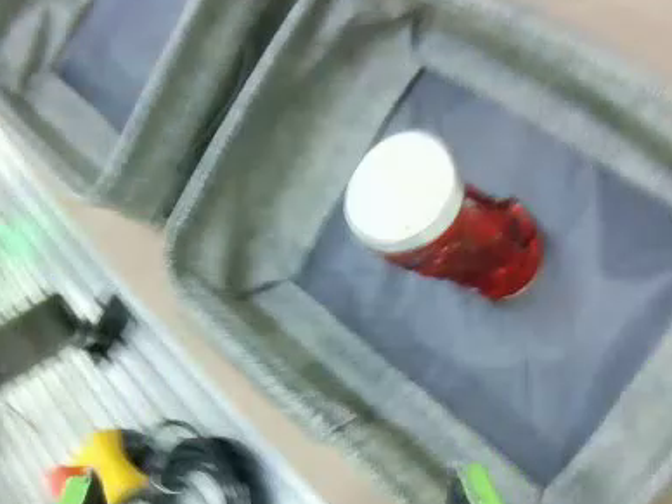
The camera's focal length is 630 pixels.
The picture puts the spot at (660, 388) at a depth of 28.1 centimeters.
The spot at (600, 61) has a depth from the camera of 25.6 centimeters.
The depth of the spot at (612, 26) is 33.1 centimeters.
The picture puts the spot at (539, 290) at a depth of 32.8 centimeters.
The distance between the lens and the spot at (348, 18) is 35.0 centimeters.
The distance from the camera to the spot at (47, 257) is 76.7 centimeters.
